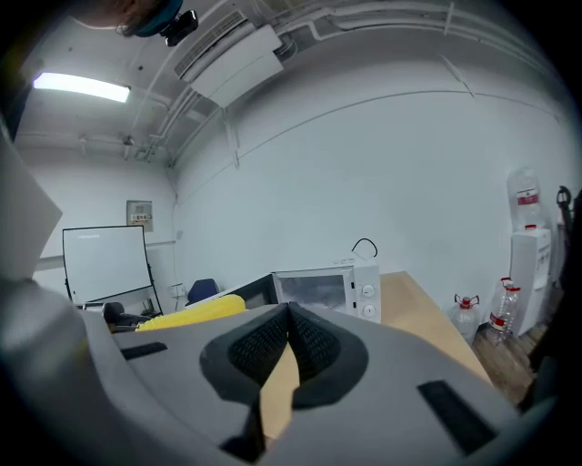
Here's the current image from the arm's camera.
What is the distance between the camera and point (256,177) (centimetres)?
It's roughly 119.2 centimetres from the lens.
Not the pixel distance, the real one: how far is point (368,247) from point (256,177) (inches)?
Roughly 42.6 inches in a straight line.
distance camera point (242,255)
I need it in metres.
The camera is 1.296 metres from point (242,255).
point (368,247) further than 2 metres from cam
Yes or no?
No
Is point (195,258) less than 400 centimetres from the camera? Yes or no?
Yes
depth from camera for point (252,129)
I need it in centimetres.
Point (252,129) sits about 121.3 centimetres away.
